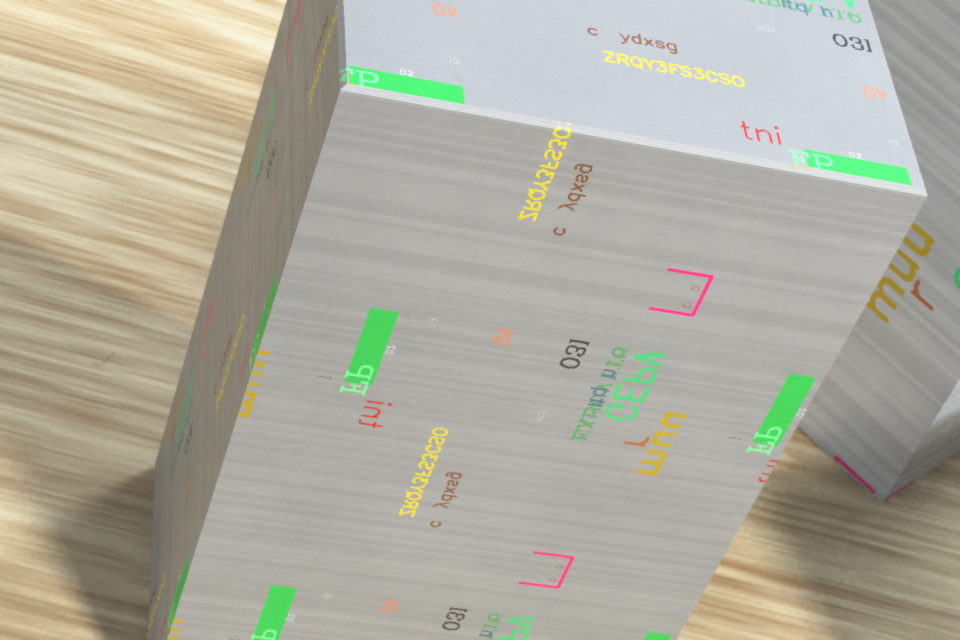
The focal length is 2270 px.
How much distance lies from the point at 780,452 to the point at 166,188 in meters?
0.196

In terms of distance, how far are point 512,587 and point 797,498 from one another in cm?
12.8

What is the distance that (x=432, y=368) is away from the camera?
0.360 meters

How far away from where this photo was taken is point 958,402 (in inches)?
19.77

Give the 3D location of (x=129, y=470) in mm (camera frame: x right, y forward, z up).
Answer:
(-71, 461, -31)

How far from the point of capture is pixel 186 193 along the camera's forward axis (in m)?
0.524

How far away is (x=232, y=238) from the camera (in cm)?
40.3

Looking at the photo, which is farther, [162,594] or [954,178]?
[954,178]

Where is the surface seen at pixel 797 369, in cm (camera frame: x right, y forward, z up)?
(5.1, 36.6, -0.8)

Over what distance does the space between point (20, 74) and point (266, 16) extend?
0.072 m

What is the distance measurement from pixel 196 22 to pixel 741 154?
265 millimetres

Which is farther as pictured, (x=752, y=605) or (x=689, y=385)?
(x=752, y=605)

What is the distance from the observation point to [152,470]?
463 millimetres

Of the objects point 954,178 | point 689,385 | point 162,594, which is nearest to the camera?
point 689,385

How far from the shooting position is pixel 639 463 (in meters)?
0.380

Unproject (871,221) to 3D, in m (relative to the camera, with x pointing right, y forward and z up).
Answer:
(0.059, 0.344, 0.015)

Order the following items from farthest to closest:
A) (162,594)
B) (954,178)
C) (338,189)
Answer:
1. (954,178)
2. (162,594)
3. (338,189)

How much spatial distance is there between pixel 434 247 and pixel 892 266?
178 mm

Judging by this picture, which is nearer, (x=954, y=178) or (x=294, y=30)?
(x=294, y=30)

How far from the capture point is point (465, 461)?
37.6 centimetres

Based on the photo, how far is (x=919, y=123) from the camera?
473 mm

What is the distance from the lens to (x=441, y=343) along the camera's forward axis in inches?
14.02

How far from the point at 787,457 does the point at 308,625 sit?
15.4 cm
